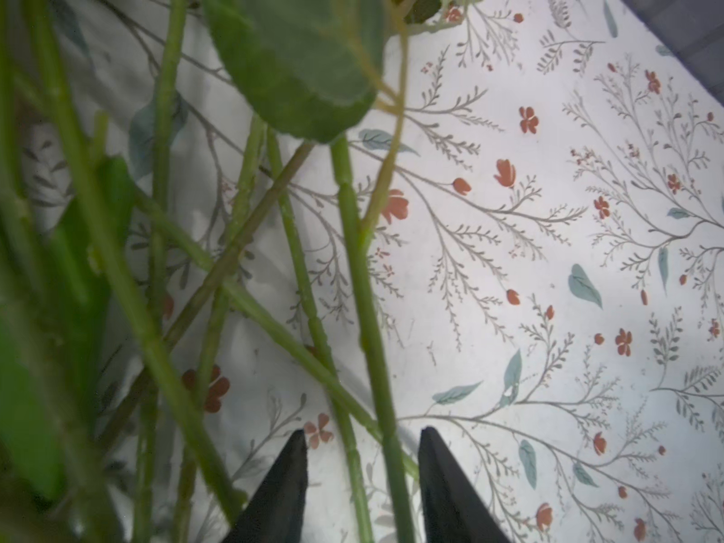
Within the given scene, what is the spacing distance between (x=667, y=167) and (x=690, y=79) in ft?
0.309

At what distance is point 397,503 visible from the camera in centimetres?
9.8

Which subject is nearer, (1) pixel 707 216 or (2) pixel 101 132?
(2) pixel 101 132

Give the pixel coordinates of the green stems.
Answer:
[362,282]

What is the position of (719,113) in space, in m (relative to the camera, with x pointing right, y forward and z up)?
(0.314, 0.267, 0.130)

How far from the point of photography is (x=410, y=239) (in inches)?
5.70

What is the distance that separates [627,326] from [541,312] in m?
0.074

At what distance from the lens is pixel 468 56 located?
171 millimetres

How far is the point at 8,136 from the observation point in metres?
0.094

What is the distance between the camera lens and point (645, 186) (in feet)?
0.711

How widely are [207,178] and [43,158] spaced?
4.9 centimetres

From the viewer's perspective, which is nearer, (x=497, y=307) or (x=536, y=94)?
(x=497, y=307)

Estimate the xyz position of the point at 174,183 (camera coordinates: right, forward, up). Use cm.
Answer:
(-6.8, 11.0, 2.9)

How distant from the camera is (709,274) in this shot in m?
0.234

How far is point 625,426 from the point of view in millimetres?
183

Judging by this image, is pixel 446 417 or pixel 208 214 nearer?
pixel 208 214

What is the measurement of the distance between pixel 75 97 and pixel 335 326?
0.387ft

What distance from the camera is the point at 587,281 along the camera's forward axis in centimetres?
18.5
